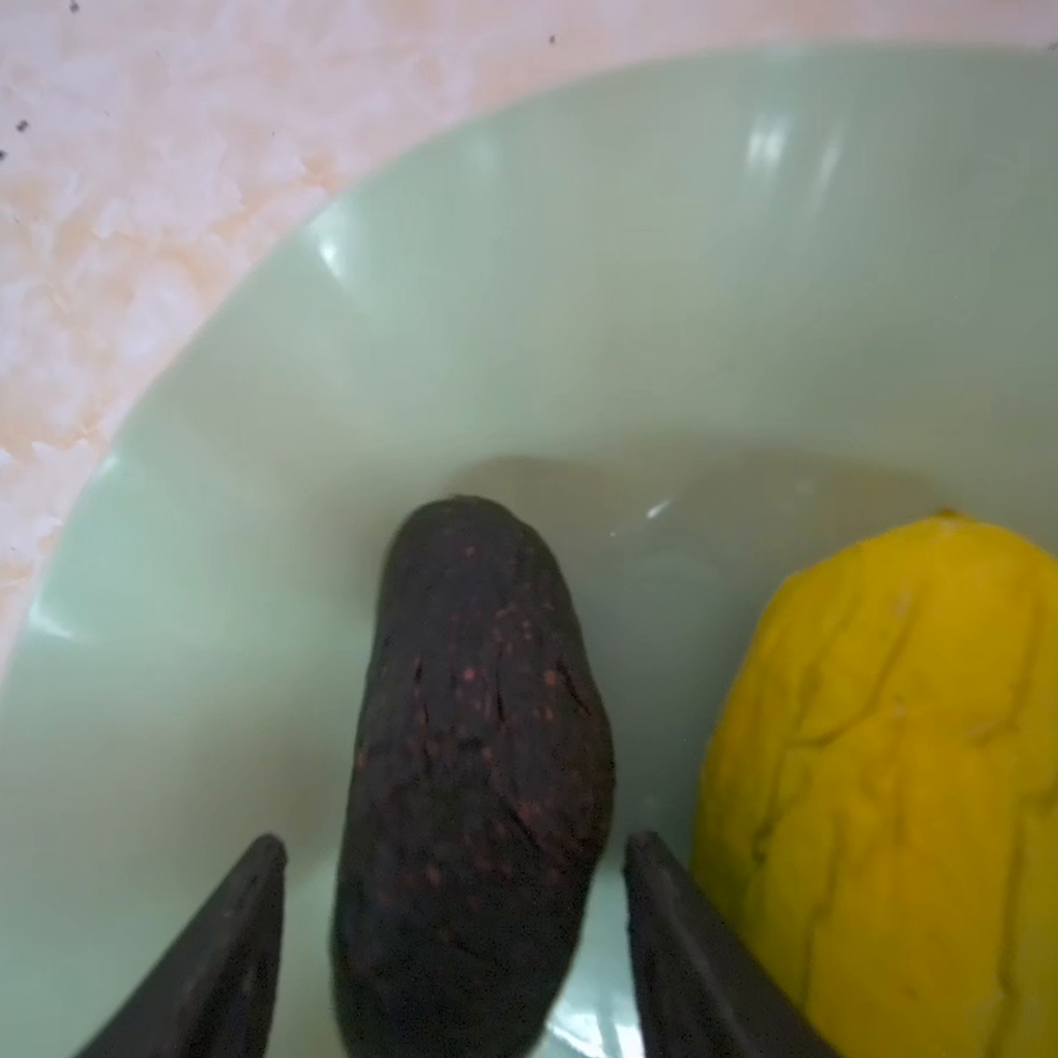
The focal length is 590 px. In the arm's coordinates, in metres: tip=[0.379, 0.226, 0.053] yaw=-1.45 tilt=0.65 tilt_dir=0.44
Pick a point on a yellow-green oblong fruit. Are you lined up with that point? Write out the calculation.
Yellow-green oblong fruit: pixel (911, 778)
Where the gripper would land if lowered straight down: (442, 867)
Error right in the picture ≈ 0.064 m
Error up in the picture ≈ 0.016 m
Picture right, in the arm's axes = (cos(yaw), sin(yaw)) = (cos(-1.45), sin(-1.45)) = (0.121, -0.993)
Picture up, in the arm's axes = (-sin(yaw), cos(yaw)) = (0.993, 0.121)
Move = error right · picture right + error up · picture up = 0.064 · (0.121, -0.993) + 0.016 · (0.993, 0.121) = (0.024, -0.062) m
New position = tip + move = (0.379, 0.226) + (0.024, -0.062) = (0.403, 0.164) m
Length of the move = √(0.024² + (-0.062)²) = 0.066 m
Lined up (within 0.02 m)? 0.066 ≥ 0.02, so no
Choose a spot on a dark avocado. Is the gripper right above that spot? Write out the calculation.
Dark avocado: pixel (479, 760)
Where the gripper would land if lowered straight down: (442, 867)
Error right in the picture ≈ 0.009 m
Error up in the picture ≈ 0.019 m
Picture right, in the arm's axes = (cos(yaw), sin(yaw)) = (cos(-1.45), sin(-1.45)) = (0.121, -0.993)
Picture up, in the arm's axes = (-sin(yaw), cos(yaw)) = (0.993, 0.121)
Move = error right · picture right + error up · picture up = 0.009 · (0.121, -0.993) + 0.019 · (0.993, 0.121) = (0.020, -0.007) m
New position = tip + move = (0.379, 0.226) + (0.020, -0.007) = (0.399, 0.219) m
Length of the move = √(0.020² + (-0.007)²) = 0.021 m
Lined up (within 0.02 m)? 0.021 ≥ 0.02, so no
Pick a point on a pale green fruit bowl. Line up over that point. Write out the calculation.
Pale green fruit bowl: pixel (615, 275)
Where the gripper would land if lowered straight down: (442, 867)
Error right in the picture ≈ 0.031 m
Error up in the picture ≈ 0.086 m
Picture right, in the arm's axes = (cos(yaw), sin(yaw)) = (cos(-1.45), sin(-1.45)) = (0.121, -0.993)
Picture up, in the arm's axes = (-sin(yaw), cos(yaw)) = (0.993, 0.121)
Move = error right · picture right + error up · picture up = 0.031 · (0.121, -0.993) + 0.086 · (0.993, 0.121) = (0.089, -0.020) m
New position = tip + move = (0.379, 0.226) + (0.089, -0.020) = (0.468, 0.206) m
Length of the move = √(0.089² + (-0.020)²) = 0.091 m
Lined up already (within 0.02 m)? 0.091 ≥ 0.02, so no
